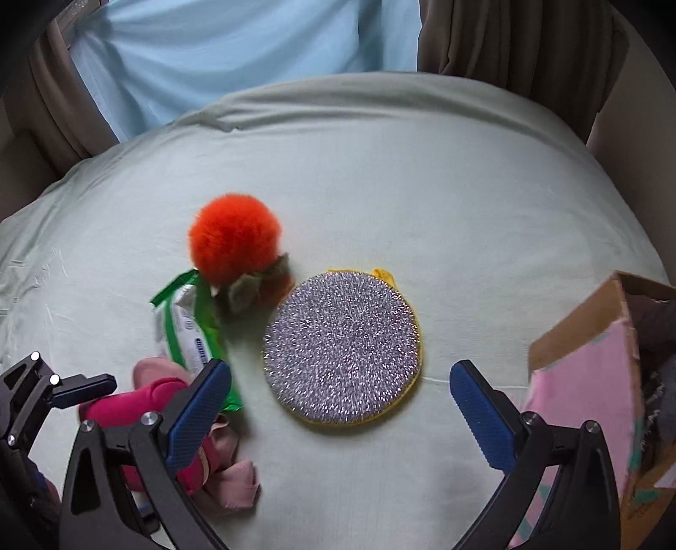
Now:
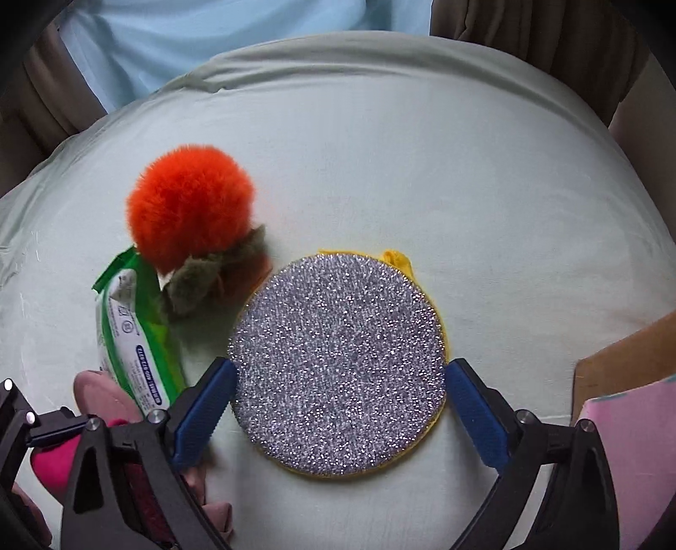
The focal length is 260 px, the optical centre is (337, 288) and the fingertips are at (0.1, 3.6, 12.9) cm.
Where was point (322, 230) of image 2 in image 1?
[329, 254]
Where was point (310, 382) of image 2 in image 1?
[324, 355]
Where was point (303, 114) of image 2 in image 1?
[309, 158]
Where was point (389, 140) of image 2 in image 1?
[379, 180]
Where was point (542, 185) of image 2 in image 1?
[508, 206]
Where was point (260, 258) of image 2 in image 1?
[286, 276]
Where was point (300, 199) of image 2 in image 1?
[311, 232]
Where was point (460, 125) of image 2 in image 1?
[439, 161]
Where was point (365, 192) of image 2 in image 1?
[360, 224]
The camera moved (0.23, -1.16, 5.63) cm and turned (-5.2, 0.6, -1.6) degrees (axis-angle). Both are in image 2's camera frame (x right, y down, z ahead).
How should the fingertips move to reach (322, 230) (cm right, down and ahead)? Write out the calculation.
Match in image 1: (329, 254)
Lens distortion: small
Corrected for the turn = (329, 254) rotated by (5.2, -0.6, 1.6) degrees = (327, 229)
Disparity in x = 327 - 322 = 5 px, too small to triangulate
Depth by eye ≈ 14.1 cm
Right of the camera = (x - centre x) * depth / focal length = (322 - 337) * 14.1 / 260 = -0.8 cm
Down from the camera = (y - centre y) * depth / focal length = (230 - 288) * 14.1 / 260 = -3.1 cm
Offset = (right, down, depth) - fingertips = (-0.8, -3.1, 14.1) - (0.1, 3.6, 12.9) = (-0.9, -6.7, 1.2) cm
Between the fingers? no
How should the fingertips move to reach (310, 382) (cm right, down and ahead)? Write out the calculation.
Match in image 1: (324, 355)
Lens distortion: small
Corrected for the turn = (324, 355) rotated by (5.2, -0.6, 1.6) degrees = (320, 330)
Disparity in y = 330 - 382 = -52 px
Pixels from centre = 330 - 288 = 42 px
Depth = (focal length * move down - pixels from centre * move ahead) / disparity = (260 * (-1.16) - 42 * 5.63) / (-52) = (-301.6 - 236.46) / (-52) = -538.06 / (-52) = 10.3 cm
Right of the camera ≈ -1.1 cm
Down from the camera ≈ 3.9 cm
Offset = (right, down, depth) - fingertips = (-1.1, 3.9, 10.3) - (0.1, 3.6, 12.9) = (-1.2, 0.3, -2.6) cm
Between the fingers? maybe
